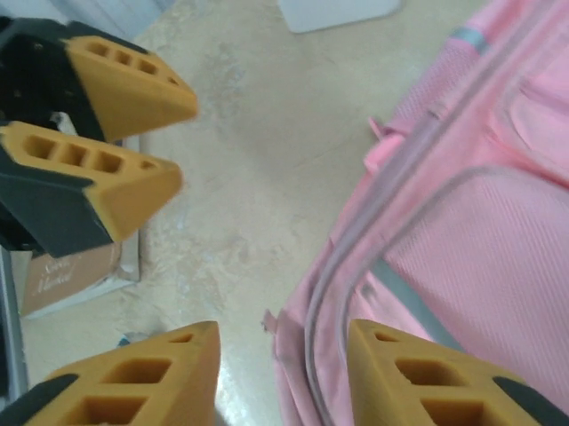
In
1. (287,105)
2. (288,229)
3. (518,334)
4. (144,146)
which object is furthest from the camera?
(144,146)

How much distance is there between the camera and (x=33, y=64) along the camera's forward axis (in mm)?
169

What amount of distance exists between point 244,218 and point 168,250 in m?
0.083

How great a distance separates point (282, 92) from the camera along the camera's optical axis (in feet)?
1.175

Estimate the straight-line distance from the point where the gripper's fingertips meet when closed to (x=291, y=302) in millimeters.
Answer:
127

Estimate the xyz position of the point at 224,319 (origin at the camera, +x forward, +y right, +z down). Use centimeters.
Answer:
(28.6, -4.7, 8.9)

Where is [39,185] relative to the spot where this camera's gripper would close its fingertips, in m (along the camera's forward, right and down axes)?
(0.027, -0.085, -0.043)

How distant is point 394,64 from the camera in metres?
0.319

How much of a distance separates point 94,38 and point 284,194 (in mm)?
181

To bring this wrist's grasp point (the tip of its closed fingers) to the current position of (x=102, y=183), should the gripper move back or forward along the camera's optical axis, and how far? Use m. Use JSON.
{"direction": "forward", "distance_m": 0.035}

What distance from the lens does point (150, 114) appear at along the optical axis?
0.193 metres

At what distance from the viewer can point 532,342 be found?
6.10 inches

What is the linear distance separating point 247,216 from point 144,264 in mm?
116

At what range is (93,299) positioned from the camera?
349 millimetres

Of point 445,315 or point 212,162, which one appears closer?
point 445,315

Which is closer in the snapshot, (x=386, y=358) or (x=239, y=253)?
(x=386, y=358)

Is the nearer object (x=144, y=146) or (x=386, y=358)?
(x=386, y=358)

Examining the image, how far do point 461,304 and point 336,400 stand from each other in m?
0.082

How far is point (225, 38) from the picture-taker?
0.430 metres

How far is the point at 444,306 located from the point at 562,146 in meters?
0.104

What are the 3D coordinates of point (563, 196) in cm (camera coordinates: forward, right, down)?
(17.0, 13.7, -0.7)

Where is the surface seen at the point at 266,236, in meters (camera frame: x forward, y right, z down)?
(0.301, -0.014, 0.022)

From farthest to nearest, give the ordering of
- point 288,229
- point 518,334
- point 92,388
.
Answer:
point 288,229, point 518,334, point 92,388

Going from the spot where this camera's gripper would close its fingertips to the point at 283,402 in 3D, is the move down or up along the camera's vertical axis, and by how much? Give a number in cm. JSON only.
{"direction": "down", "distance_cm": 7.4}

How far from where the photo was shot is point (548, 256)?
16.4 centimetres

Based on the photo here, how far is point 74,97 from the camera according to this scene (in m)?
0.184

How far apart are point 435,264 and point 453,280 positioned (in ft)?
0.037
